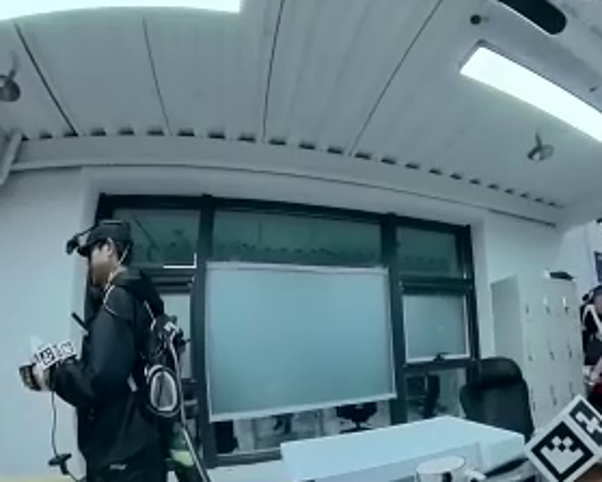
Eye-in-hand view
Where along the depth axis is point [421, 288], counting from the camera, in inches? The distance between the lens and point [421, 288] is 125.2 in.
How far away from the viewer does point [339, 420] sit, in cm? Seen from the camera, point [339, 420] lies at a depth of 273.6 cm.
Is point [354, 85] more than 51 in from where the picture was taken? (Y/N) Y
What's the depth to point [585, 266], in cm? The camera is separated from point [585, 266] by 315.5 cm.
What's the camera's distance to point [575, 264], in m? From the lens, point [575, 264] is about 3.137 m away.
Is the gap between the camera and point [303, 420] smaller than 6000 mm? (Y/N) Y
